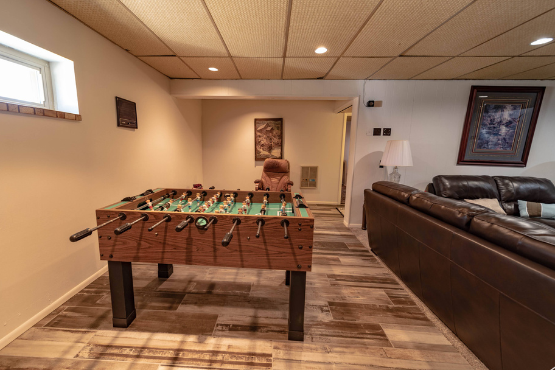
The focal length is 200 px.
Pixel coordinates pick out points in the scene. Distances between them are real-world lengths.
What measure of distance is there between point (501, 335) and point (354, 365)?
0.77m

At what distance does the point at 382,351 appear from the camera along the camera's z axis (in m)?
1.39

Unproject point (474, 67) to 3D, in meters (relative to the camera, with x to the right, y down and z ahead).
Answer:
(2.49, -1.50, 2.77)

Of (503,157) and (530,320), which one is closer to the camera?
(530,320)

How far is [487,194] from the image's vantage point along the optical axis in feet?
9.90

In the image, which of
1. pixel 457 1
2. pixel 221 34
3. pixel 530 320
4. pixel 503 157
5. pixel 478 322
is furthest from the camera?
pixel 503 157

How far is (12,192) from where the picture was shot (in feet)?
4.04

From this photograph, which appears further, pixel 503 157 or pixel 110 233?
pixel 503 157

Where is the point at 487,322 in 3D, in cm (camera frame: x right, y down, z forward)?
(114, 76, 122)

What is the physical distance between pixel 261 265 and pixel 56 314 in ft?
5.44

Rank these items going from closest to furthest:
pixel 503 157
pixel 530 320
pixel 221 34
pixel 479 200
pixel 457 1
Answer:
pixel 530 320, pixel 457 1, pixel 221 34, pixel 479 200, pixel 503 157

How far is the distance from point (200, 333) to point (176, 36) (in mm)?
2530

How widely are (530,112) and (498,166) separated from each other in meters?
0.88

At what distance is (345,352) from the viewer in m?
1.37

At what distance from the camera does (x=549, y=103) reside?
3.34 metres

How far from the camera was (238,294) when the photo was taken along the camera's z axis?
1822 millimetres

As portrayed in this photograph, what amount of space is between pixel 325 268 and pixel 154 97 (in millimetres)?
3102

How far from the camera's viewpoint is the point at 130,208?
1507mm

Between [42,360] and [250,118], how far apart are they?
4366mm

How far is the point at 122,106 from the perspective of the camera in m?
2.09

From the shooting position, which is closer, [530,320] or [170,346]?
[530,320]

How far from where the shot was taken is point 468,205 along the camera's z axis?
57.8 inches

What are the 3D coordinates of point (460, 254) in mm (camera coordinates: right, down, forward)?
(1099, 418, 1330)
